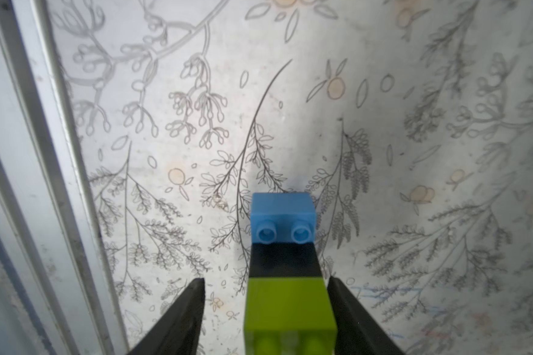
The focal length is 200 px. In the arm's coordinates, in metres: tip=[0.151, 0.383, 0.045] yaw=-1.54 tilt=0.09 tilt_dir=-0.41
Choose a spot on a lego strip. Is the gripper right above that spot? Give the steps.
Lego strip: at (284, 259)
Spot straight below the gripper: (266, 289)
Error right in the image ≈ 0.007 m
Error up in the image ≈ 0.014 m
Image right, in the arm's axes = (cos(yaw), sin(yaw)) = (cos(-1.54), sin(-1.54)) = (0.031, -1.000)
Image up, in the arm's axes = (-sin(yaw), cos(yaw)) = (1.000, 0.031)
Move = error right × image right + error up × image up = 0.007 × (0.031, -1.000) + 0.014 × (1.000, 0.031) = (0.014, -0.007) m
New position = tip + move = (0.151, 0.383) + (0.014, -0.007) = (0.165, 0.376) m
Length of the move = √(0.014² + (-0.007)²) = 0.016 m
Lined up (within 0.02 m)? 0.016 < 0.02, so yes
